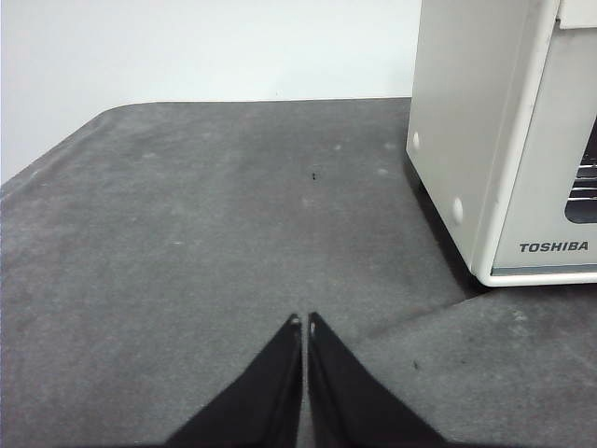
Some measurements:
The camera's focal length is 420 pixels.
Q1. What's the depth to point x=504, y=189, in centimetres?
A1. 23.0 cm

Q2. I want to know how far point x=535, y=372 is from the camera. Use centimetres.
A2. 24.3 cm

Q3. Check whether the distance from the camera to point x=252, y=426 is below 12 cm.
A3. yes

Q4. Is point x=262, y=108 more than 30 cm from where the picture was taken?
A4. yes

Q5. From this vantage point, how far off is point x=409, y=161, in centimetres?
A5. 48.7 cm

